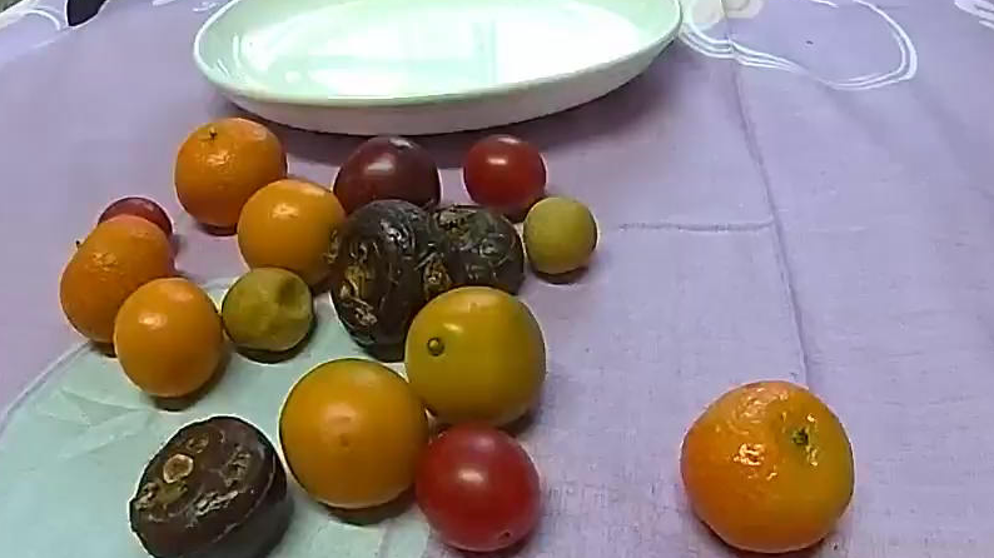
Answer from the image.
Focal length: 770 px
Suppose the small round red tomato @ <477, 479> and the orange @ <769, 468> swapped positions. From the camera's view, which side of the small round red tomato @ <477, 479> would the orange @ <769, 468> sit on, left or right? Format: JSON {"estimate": "left"}
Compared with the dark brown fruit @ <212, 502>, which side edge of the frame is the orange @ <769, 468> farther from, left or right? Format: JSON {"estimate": "left"}
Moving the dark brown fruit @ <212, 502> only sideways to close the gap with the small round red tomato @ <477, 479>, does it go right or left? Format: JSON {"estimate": "right"}
